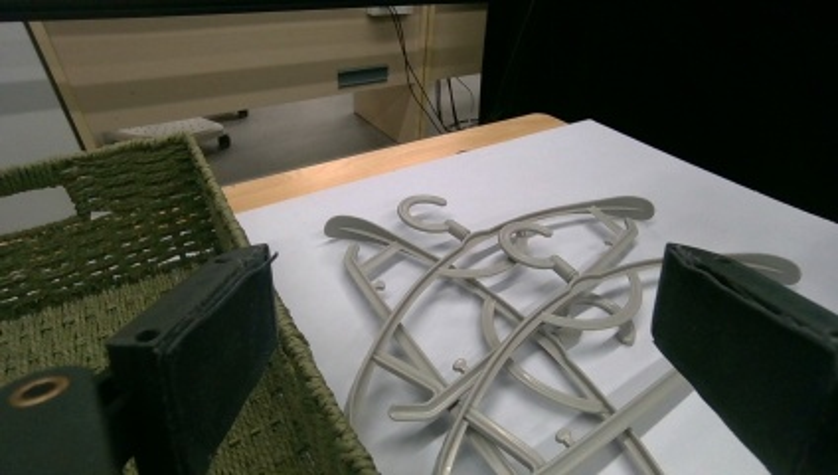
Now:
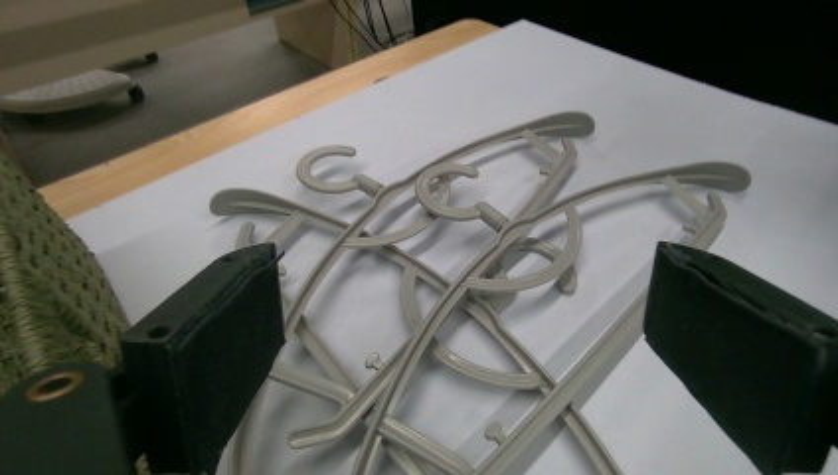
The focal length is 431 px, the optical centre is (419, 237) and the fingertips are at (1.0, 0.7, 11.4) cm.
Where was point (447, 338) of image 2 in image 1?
[521, 361]
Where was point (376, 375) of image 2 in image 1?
[462, 376]
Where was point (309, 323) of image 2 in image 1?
[406, 330]
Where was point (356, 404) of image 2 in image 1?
[446, 394]
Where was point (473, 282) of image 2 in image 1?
[546, 317]
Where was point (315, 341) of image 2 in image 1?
[410, 345]
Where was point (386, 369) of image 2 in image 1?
[471, 372]
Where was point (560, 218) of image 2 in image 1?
[621, 281]
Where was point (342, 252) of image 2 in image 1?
[434, 279]
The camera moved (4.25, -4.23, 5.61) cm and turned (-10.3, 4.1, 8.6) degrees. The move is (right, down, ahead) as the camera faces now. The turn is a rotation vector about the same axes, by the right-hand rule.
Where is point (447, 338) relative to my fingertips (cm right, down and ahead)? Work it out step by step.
In image 1: (521, 361)
Lens distortion: small
Without the rotation = (521, 361) rotated by (10.3, -4.1, -8.6) degrees = (497, 266)
Shift in y = 266 - 338 = -72 px
Pixels from centre = 266 - 237 = 29 px
Depth = (focal length * move down - pixels from centre * move ahead) / shift = (431 * (-4.23) - 29 * 5.61) / (-72) = (-1823.13 - 162.69) / (-72) = -1985.82 / (-72) = 27.6 cm
Right of the camera = (x - centre x) * depth / focal length = (447 - 419) * 27.6 / 431 = 1.8 cm
Down from the camera = (y - centre y) * depth / focal length = (338 - 237) * 27.6 / 431 = 6.5 cm
From the fingertips = (right, down, depth) - fingertips = (1.8, 6.5, 27.6) - (1.0, 0.7, 11.4) = (0.8, 5.8, 16.2) cm
Between the fingers? no
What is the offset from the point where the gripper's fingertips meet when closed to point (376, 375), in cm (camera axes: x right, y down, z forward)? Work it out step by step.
In image 1: (462, 376)
Lens distortion: small
Without the rotation = (462, 376) rotated by (10.3, -4.1, -8.6) degrees = (444, 289)
Shift in y = 289 - 375 = -86 px
Pixels from centre = 289 - 237 = 52 px
Depth = (focal length * move down - pixels from centre * move ahead) / shift = (431 * (-4.23) - 52 * 5.61) / (-86) = (-1823.13 - 291.72) / (-86) = -2114.85 / (-86) = 24.6 cm
Right of the camera = (x - centre x) * depth / focal length = (376 - 419) * 24.6 / 431 = -2.5 cm
Down from the camera = (y - centre y) * depth / focal length = (375 - 237) * 24.6 / 431 = 7.9 cm
From the fingertips = (right, down, depth) - fingertips = (-2.5, 7.9, 24.6) - (1.0, 0.7, 11.4) = (-3.5, 7.2, 13.2) cm
Between the fingers? no
